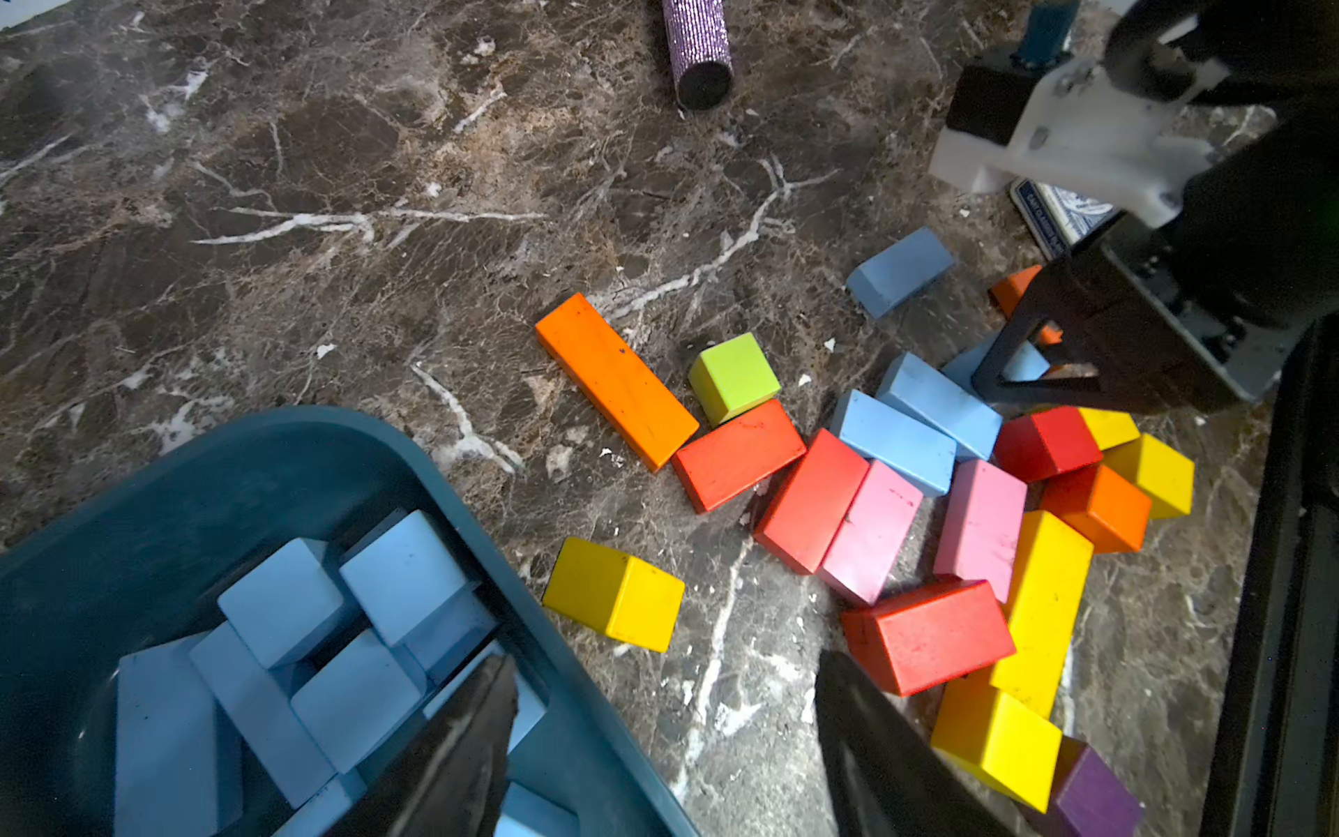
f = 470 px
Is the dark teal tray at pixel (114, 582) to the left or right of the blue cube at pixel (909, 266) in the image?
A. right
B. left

B. left

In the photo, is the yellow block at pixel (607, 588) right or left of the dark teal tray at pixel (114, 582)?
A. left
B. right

B. right

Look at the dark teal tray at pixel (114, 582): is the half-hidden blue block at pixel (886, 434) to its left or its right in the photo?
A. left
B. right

B. right

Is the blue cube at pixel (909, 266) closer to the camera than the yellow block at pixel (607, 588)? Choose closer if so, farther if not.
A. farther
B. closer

A. farther

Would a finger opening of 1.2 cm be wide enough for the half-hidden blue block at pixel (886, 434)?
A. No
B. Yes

A. No

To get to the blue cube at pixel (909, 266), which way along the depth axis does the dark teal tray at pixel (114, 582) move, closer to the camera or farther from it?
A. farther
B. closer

A. farther

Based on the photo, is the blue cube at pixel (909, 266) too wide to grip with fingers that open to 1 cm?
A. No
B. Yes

B. Yes

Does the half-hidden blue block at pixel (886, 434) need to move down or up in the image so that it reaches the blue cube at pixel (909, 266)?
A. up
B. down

A. up

